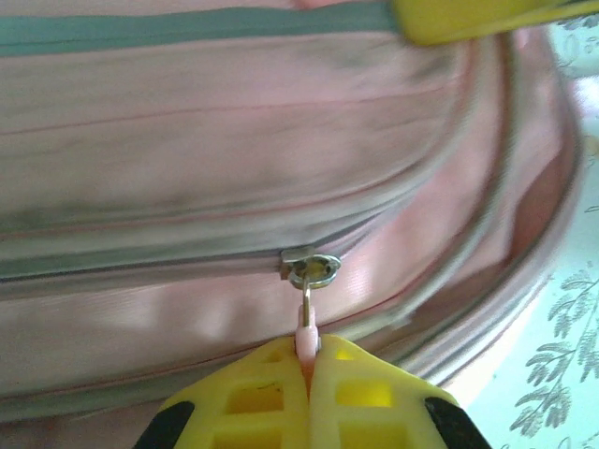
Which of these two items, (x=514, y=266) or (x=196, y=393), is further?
(x=514, y=266)

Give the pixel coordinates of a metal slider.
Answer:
[312, 269]

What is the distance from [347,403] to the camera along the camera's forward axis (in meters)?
0.07

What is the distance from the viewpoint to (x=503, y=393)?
164 mm

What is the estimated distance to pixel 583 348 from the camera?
172 millimetres

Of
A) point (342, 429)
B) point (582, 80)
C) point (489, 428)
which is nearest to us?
point (342, 429)

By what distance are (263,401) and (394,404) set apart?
0.03 metres

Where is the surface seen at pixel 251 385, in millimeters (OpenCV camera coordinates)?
(-10, 32, 72)

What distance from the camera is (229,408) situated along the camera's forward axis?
6.6 centimetres

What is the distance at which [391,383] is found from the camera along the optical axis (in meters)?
0.07

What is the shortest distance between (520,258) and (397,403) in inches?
5.28

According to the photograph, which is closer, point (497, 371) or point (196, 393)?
point (196, 393)

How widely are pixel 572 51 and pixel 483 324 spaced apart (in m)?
0.19

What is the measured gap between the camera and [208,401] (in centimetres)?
6.4

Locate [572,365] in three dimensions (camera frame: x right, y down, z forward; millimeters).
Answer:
(127, 66, 170)

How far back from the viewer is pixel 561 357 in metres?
0.17

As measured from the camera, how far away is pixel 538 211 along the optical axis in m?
0.18
